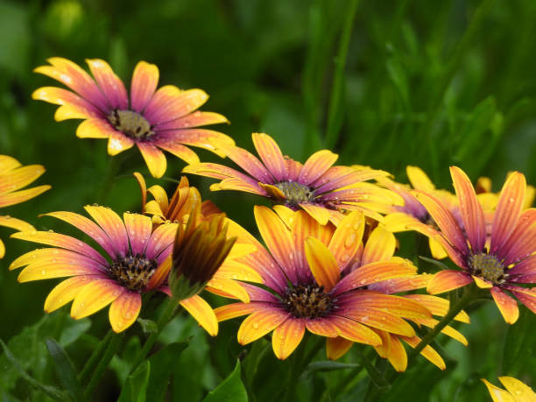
Input: the depth at the surface at [45, 271]? [millimeters] Roughly is fine.
Output: 312
Input: Depth of the green leaf at [327, 367] from the viewer? [millimeters] Roughly is fine.
Output: 353
Input: Depth of the orange and yellow flower at [319, 286] from the viewer? [millimeters] Roughly is fine.
Output: 344
Input: If I'm looking through this camera, how far away is the green stem at [155, 335]? [millimeters] Roughly is fine.
Output: 320
Input: Under 610 millimetres from the camera, the orange petal at [469, 209]? Return a boolean.
Output: True
Input: what is distance between the orange petal at [469, 209] and the green stem at [155, 335]
[millimeters] Roughly is fine.
Output: 107
Input: Estimate the distance from the camera to the surface at [191, 278]. [millimeters] Roughly is fine.
Output: 304
